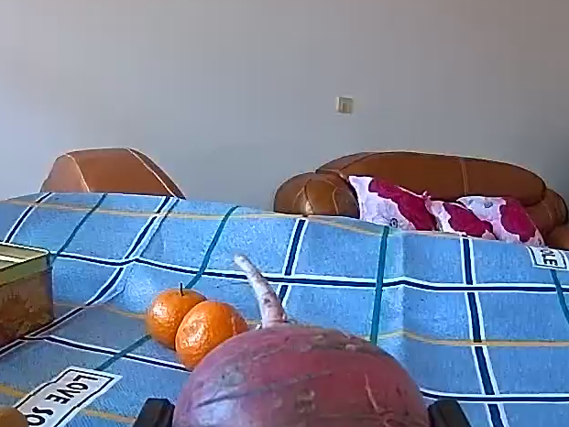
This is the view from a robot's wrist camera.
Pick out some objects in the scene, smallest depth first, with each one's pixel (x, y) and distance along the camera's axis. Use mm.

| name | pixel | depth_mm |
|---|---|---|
| brown leather sofa | [114, 169] | 1559 |
| pink floral pillow | [380, 202] | 2626 |
| pink floral pillow | [502, 219] | 2926 |

